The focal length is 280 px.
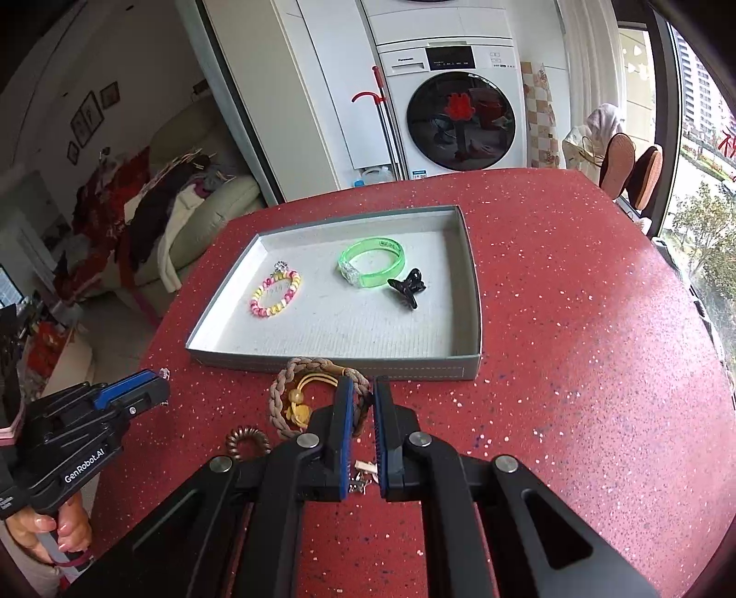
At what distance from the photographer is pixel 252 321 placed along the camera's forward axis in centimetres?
31.2

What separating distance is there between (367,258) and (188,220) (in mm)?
971

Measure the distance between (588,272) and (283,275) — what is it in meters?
0.364

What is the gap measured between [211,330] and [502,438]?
0.316m

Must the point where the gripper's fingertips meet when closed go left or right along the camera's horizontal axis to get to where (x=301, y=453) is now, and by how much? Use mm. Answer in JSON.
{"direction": "left", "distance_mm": 17}

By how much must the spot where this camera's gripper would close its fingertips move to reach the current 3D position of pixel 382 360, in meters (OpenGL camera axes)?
(0.014, 0.004, -0.069)

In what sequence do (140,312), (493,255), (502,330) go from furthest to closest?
(140,312) > (493,255) > (502,330)

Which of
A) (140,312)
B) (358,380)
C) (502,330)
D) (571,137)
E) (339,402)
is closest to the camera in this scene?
(339,402)

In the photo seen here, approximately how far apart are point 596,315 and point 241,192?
118.5cm

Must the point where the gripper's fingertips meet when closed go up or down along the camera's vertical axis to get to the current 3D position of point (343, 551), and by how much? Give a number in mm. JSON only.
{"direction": "down", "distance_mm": 124}

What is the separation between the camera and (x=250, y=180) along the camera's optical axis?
1.083 m

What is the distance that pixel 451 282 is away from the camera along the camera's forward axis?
0.897 feet

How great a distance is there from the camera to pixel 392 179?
4.266 feet

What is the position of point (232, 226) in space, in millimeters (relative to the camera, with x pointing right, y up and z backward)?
(-277, 191, -551)

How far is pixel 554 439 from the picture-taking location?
0.152 metres

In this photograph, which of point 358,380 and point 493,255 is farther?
point 493,255

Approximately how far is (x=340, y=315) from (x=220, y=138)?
56.19 inches

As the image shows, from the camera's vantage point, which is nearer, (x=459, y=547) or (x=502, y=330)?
(x=459, y=547)

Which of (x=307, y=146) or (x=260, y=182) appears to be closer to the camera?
(x=307, y=146)

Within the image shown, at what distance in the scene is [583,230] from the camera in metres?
0.274

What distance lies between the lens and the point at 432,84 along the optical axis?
0.859 metres

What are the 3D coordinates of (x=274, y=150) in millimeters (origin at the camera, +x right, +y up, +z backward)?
(-345, 657, -962)

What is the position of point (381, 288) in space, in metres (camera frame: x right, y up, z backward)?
(0.021, 0.027, -0.291)

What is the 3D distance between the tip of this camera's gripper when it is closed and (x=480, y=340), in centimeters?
10.4

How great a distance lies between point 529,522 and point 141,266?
4.580 ft

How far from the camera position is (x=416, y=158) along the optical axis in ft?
3.789

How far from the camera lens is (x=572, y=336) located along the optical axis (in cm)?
19.8
